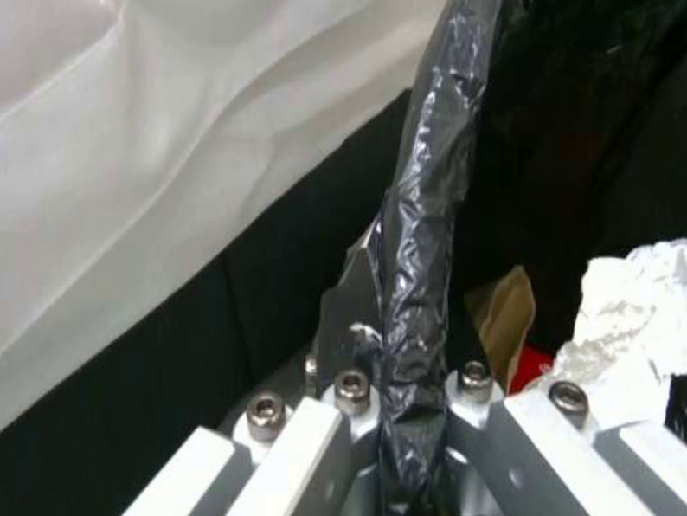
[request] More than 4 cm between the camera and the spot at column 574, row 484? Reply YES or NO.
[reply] YES
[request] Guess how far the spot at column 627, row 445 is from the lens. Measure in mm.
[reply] approx. 75 mm
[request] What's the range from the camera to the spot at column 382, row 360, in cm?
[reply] approx. 9.5 cm
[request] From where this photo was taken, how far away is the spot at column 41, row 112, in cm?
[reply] approx. 11.2 cm
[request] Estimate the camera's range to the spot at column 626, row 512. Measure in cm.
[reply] approx. 6.3 cm
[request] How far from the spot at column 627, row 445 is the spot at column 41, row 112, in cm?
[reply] approx. 14.9 cm
